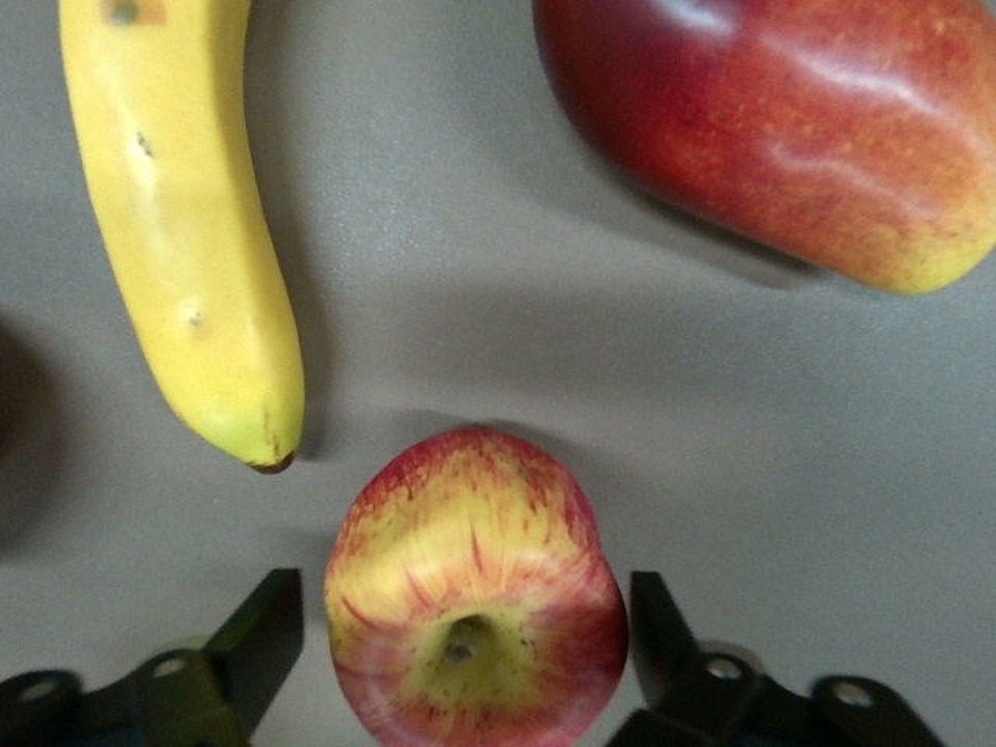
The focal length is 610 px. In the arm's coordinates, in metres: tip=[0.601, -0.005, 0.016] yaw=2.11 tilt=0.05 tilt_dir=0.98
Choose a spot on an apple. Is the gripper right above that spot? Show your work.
Apple: at (475, 589)
Where the gripper would land: (465, 608)
Error right in the image ≈ 0.005 m
Error up in the image ≈ 0.027 m
Image right, in the arm's axes = (cos(yaw), sin(yaw)) = (cos(2.11), sin(2.11)) = (-0.513, 0.858)
Image up, in the arm's axes = (-sin(yaw), cos(yaw)) = (-0.858, -0.513)
Move = error right * image right + error up * image up = 0.005 * (-0.513, 0.858) + 0.027 * (-0.858, -0.513) = (-0.026, -0.010) m
Goal = tip + move = (0.601, -0.005) + (-0.026, -0.010) = (0.575, -0.015) m
Distance to move = sqrt((-0.026)^2 + (-0.010)^2) = 0.028 m
Lined up (within 0.02 m)? 0.028 >= 0.02, so no
